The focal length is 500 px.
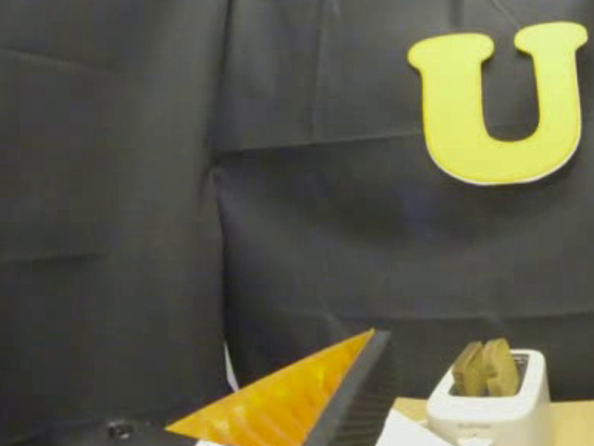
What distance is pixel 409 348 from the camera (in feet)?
2.996

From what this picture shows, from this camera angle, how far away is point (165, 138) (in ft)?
3.642

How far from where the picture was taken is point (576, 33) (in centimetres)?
71.9

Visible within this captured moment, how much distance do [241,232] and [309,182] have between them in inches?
8.56

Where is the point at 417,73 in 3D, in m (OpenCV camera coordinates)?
(0.229, -0.332, 0.902)

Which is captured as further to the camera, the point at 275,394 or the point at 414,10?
the point at 414,10

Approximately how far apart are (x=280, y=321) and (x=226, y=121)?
1.791 feet

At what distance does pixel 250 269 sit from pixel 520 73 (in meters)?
0.740

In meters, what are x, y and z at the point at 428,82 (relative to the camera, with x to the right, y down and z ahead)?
(0.246, -0.306, 0.886)

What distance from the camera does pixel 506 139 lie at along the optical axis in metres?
0.808

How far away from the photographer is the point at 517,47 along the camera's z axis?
2.582 feet

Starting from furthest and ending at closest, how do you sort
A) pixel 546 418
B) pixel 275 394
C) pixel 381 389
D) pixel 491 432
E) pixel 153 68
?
pixel 153 68
pixel 546 418
pixel 491 432
pixel 381 389
pixel 275 394

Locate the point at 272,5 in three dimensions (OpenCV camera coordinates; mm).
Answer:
(-98, -617, 1173)

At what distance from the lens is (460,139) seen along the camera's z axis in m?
0.848

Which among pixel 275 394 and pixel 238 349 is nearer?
pixel 275 394

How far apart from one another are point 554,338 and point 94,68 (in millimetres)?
1074

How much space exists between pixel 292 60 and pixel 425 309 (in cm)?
68.7

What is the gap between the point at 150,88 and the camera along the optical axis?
42.70 inches

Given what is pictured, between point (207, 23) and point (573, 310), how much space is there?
45.69 inches

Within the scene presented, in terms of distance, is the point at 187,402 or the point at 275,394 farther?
the point at 187,402

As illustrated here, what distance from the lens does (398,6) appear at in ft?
3.107

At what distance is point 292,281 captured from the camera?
1058mm

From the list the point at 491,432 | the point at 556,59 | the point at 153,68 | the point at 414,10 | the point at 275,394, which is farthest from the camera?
the point at 153,68
